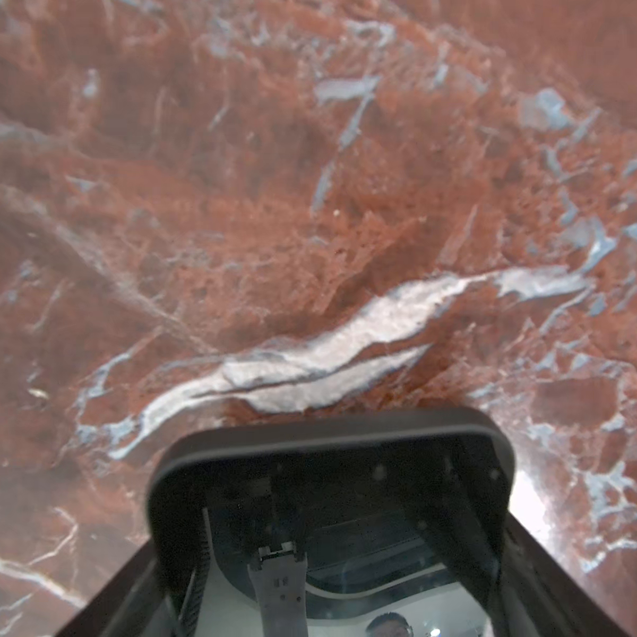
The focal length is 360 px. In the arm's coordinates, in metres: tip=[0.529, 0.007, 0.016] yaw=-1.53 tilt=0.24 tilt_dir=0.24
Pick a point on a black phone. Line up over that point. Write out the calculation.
Black phone: pixel (402, 560)
Going straight down, the gripper lands at: (342, 524)
Gap right in the image ≈ 0.015 m
Gap up in the image ≈ -0.004 m
Image right, in the arm's axes = (cos(yaw), sin(yaw)) = (cos(-1.53), sin(-1.53)) = (0.041, -0.999)
Image up, in the arm's axes = (-sin(yaw), cos(yaw)) = (0.999, 0.041)
Move = gap right · image right + gap up · image up = 0.015 · (0.041, -0.999) + (-0.004) · (0.999, 0.041) = (-0.003, -0.015) m
Target = tip + move = (0.529, 0.007) + (-0.003, -0.015) = (0.526, -0.008) m
Distance to move = √((-0.003)² + (-0.015)²) = 0.015 m
Lined up to begin with (within 0.02 m)? 0.015 < 0.02, so yes
